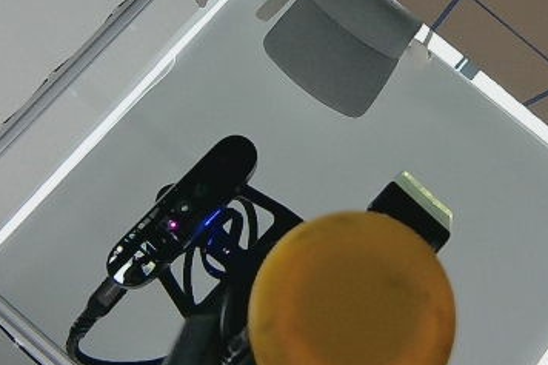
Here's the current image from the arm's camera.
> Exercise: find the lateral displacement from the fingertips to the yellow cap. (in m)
left 0.010 meters
